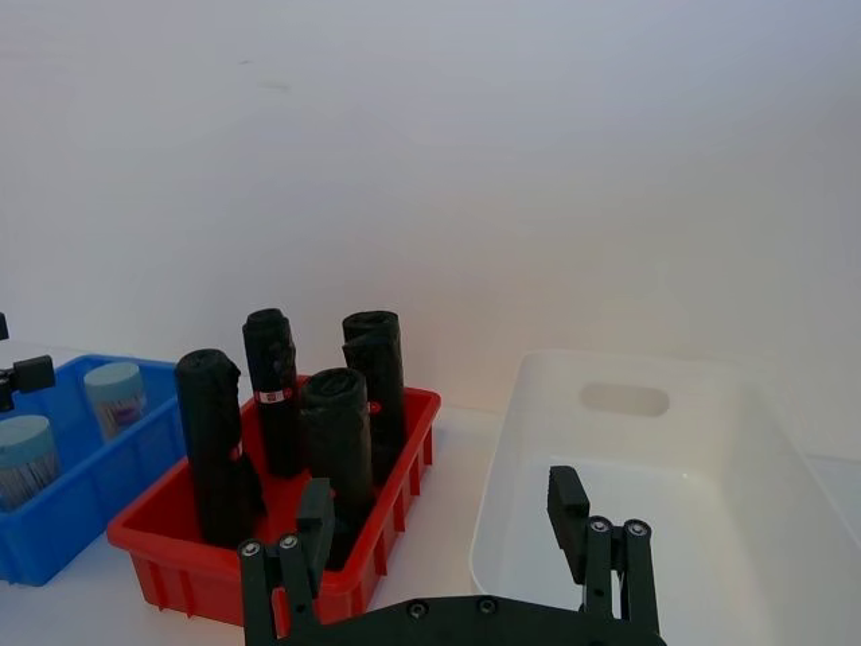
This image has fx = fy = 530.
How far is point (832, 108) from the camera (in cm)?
42.2
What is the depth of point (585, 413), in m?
0.51
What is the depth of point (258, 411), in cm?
48.3
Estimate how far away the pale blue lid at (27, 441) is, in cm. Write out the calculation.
Real size ≈ 4.0 cm
Endpoints: (27, 416), (27, 462)
Size in the image = 462 - 416 = 46 px
Depth = focal length * real size / size in the image = 530 * 4.0 / 46 = 46.1 cm
